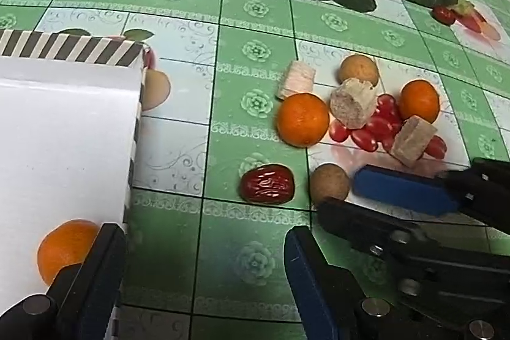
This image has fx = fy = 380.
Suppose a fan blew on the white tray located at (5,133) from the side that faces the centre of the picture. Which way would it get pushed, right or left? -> left
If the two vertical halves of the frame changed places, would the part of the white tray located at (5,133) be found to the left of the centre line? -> no
